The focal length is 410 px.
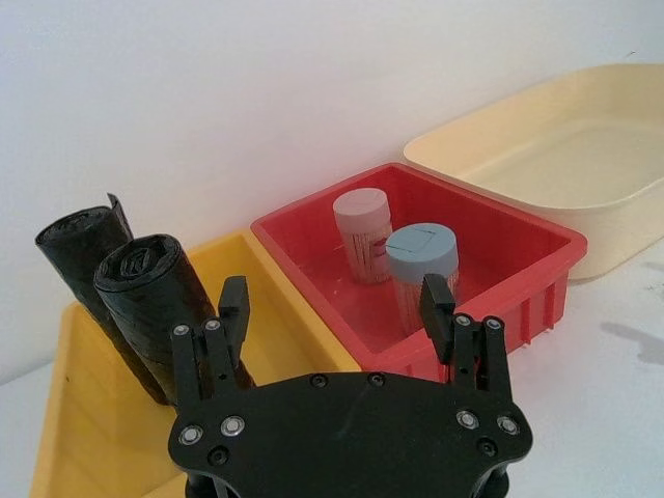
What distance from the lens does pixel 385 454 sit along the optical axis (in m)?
0.100

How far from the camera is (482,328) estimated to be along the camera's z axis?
0.152 meters

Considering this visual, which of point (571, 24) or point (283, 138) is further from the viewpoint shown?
point (571, 24)

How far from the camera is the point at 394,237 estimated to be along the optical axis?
31.4 cm

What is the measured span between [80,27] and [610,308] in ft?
1.586

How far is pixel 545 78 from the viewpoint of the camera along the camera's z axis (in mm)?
581

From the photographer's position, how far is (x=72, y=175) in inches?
14.64

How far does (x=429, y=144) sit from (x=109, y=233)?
38.9 centimetres

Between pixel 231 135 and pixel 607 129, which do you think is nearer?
pixel 231 135

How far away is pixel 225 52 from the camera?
1.281 feet

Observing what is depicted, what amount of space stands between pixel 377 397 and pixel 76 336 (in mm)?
343

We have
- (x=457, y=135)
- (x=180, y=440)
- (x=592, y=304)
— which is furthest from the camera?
(x=457, y=135)

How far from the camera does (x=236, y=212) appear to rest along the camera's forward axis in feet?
1.491

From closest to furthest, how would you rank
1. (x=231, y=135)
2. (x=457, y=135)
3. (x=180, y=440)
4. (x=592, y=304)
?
(x=180, y=440)
(x=592, y=304)
(x=231, y=135)
(x=457, y=135)

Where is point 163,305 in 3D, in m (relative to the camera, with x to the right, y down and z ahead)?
(-0.081, 0.026, 0.196)

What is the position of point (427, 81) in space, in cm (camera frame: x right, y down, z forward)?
(12.1, -21.1, 50.6)

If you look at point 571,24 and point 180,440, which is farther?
point 571,24

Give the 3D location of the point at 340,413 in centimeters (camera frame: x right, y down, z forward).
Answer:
(0.3, 4.4, 11.0)

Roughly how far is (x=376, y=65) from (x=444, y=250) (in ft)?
0.921

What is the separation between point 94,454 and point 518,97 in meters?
0.608

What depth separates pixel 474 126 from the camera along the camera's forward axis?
53.5 centimetres

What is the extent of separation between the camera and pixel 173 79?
379 millimetres

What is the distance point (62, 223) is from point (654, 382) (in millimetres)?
400
